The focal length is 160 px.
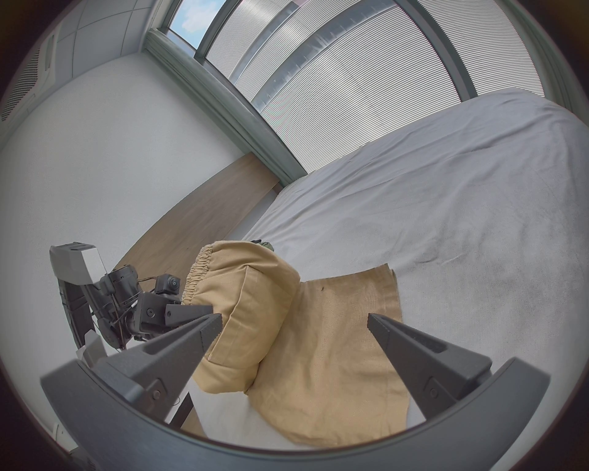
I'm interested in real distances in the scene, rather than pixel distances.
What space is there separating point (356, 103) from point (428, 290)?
1.225m

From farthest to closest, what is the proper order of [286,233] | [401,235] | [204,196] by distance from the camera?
1. [204,196]
2. [286,233]
3. [401,235]

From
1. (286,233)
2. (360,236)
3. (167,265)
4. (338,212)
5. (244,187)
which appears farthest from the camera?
(244,187)

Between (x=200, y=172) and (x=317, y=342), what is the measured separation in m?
1.315

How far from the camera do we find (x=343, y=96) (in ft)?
2.800

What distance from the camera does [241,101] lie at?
1.076m

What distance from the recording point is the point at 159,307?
15.4 centimetres

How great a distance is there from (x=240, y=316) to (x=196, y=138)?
1510 mm

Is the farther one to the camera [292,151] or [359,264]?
[292,151]

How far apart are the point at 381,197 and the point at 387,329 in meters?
0.401

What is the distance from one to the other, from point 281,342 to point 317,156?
135.0 centimetres

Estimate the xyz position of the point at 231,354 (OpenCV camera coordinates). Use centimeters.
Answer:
(-7.2, 13.9, 15.1)

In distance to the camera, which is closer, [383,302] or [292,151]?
[383,302]

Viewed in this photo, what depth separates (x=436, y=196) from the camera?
0.254m

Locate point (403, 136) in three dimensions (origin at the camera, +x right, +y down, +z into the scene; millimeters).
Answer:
(528, -476, 594)

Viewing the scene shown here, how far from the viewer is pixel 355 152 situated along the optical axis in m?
0.889

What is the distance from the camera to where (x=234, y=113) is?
1.071 metres

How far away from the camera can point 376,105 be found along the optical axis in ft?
2.645

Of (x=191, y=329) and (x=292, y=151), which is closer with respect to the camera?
(x=191, y=329)

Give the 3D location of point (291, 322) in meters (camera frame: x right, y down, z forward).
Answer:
(-0.005, 0.170, 0.287)

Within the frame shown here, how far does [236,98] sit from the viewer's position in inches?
39.75

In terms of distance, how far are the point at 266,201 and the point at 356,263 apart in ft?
3.964

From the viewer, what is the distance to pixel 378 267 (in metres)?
0.227
